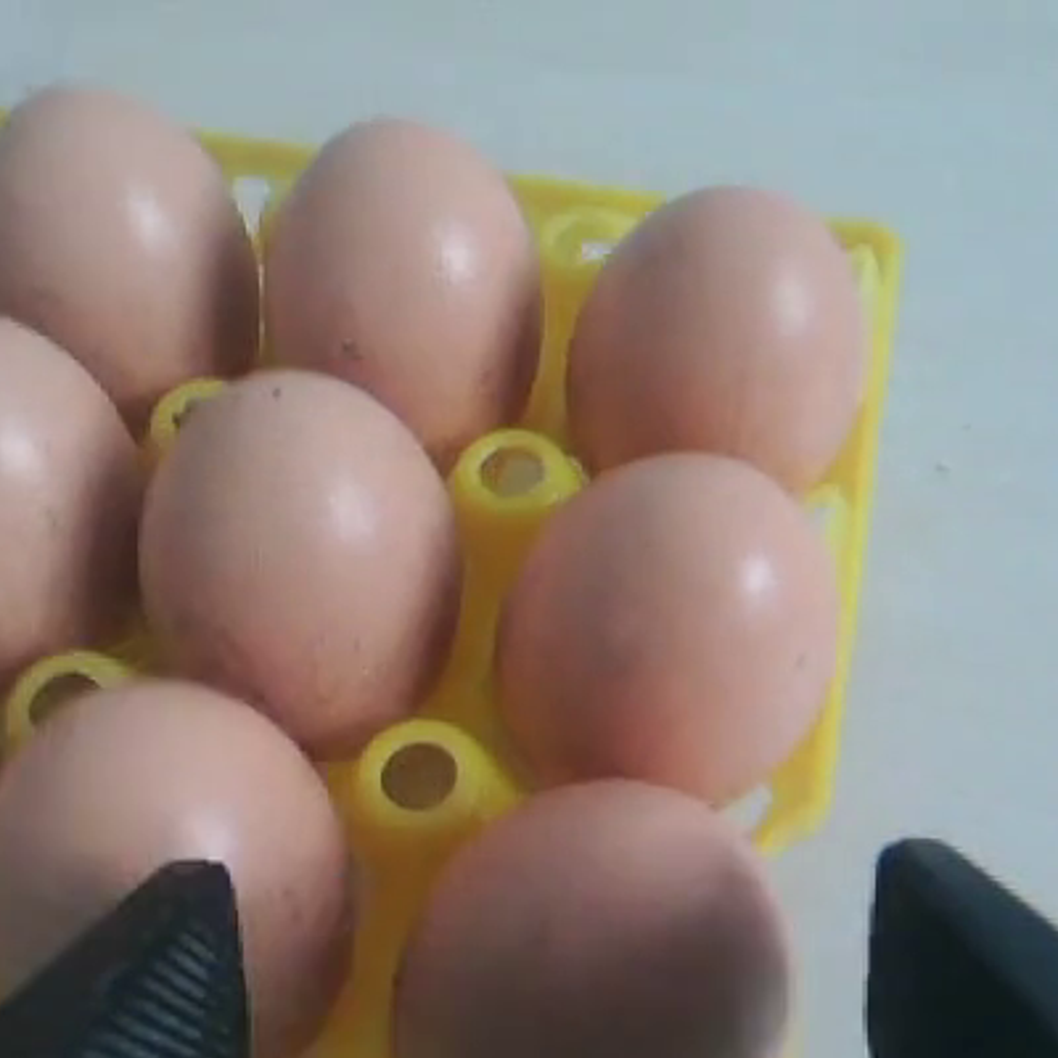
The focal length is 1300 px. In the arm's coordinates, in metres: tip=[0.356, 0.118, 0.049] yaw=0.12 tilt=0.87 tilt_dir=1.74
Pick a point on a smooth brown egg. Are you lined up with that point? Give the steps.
Smooth brown egg: pixel (593, 995)
Going straight down, the gripper lands at: (553, 962)
Gap right in the image: about 0.004 m
Gap up in the image: about -0.002 m
Image right, in the arm's axes = (cos(yaw), sin(yaw)) = (cos(0.12), sin(0.12)) = (0.993, 0.120)
Image up, in the arm's axes = (-sin(yaw), cos(yaw)) = (-0.120, 0.993)
Move = gap right * image right + gap up * image up = 0.004 * (0.993, 0.120) + (-0.002) * (-0.120, 0.993) = (0.004, -0.002) m
Goal = tip + move = (0.356, 0.118) + (0.004, -0.002) = (0.360, 0.116) m
Length of the move = sqrt(0.004^2 + (-0.002)^2) = 0.004 m
Lined up (within 0.02 m)? 0.004 < 0.02, so yes
